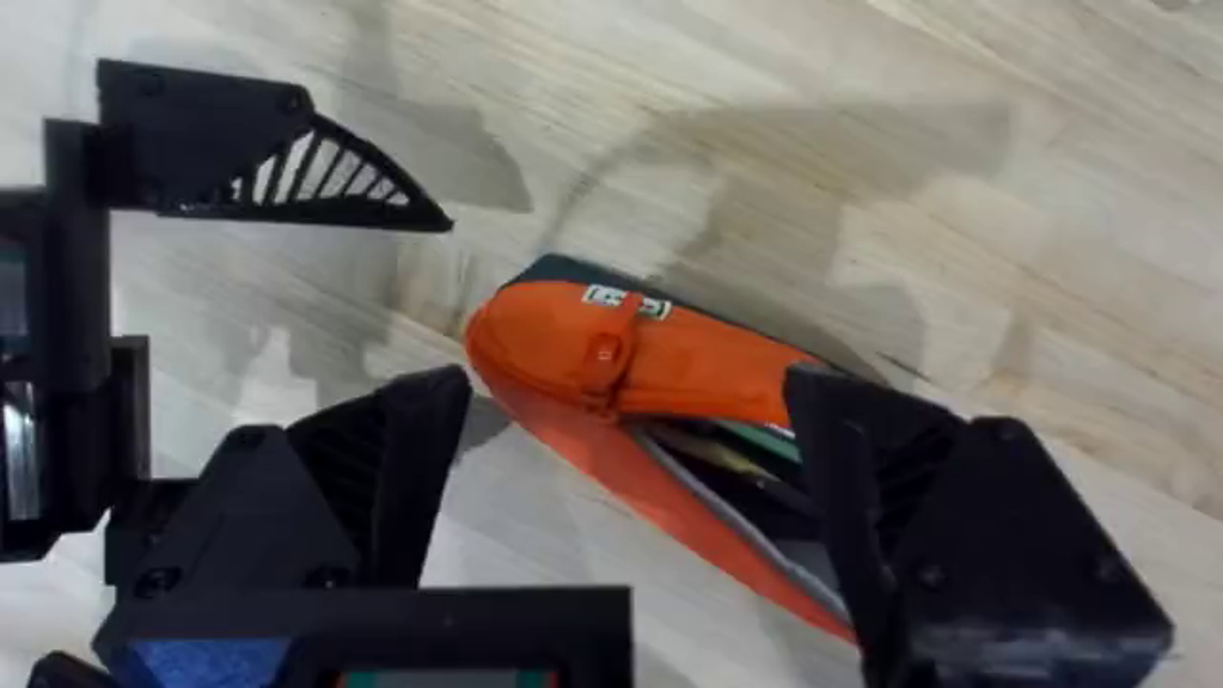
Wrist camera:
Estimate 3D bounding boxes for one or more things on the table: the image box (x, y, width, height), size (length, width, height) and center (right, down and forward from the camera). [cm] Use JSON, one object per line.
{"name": "orange pencil case", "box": [466, 254, 386, 384], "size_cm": [19.2, 9.2, 10.0], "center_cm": [3.2, 2.8, 30.2]}

